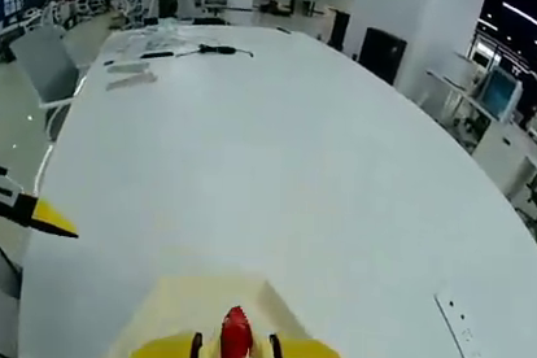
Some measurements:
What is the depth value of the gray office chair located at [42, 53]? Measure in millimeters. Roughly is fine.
Roughly 905 mm from the viewpoint.
